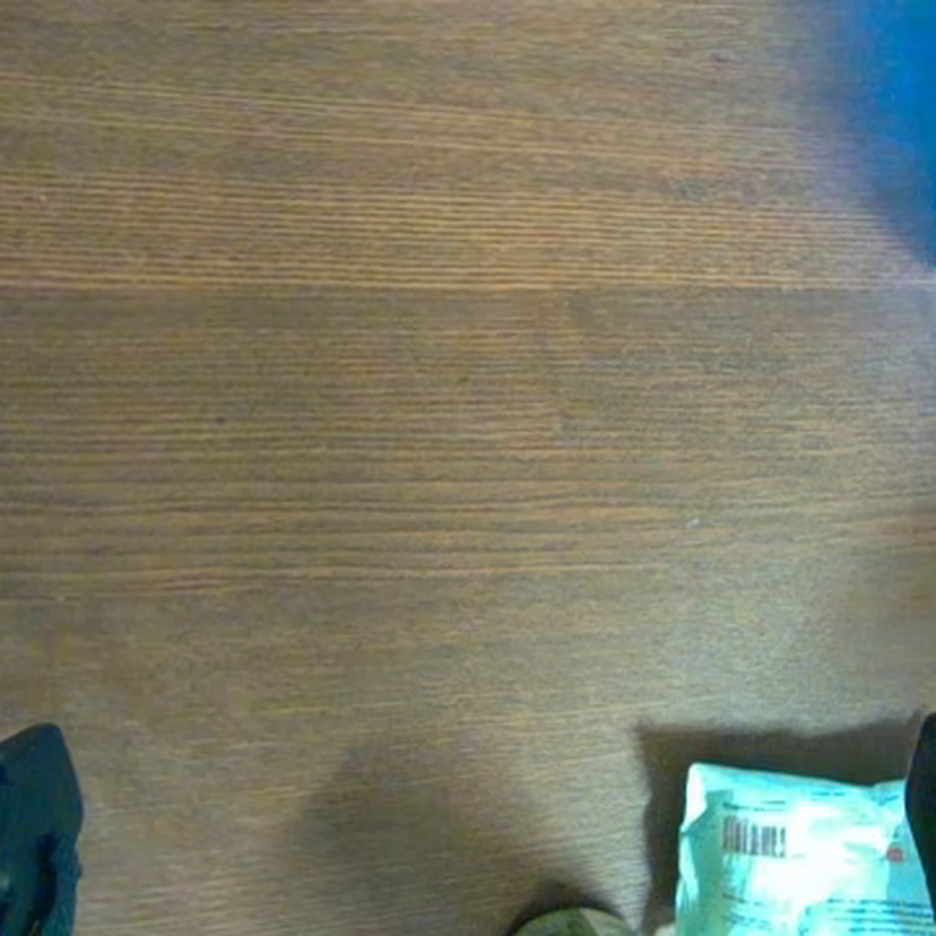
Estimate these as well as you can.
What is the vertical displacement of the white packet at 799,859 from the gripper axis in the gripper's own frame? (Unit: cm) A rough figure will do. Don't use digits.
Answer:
Nineteen centimetres down
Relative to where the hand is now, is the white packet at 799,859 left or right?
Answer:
Right
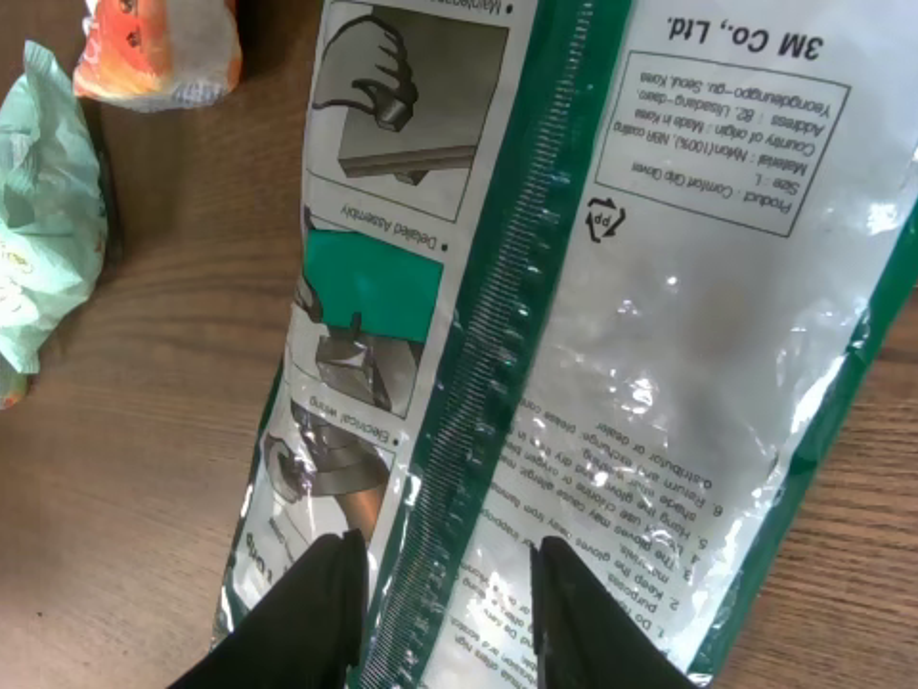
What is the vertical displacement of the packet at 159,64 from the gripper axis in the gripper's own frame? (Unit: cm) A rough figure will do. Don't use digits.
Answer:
Seven centimetres up
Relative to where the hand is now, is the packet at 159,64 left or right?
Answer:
Left
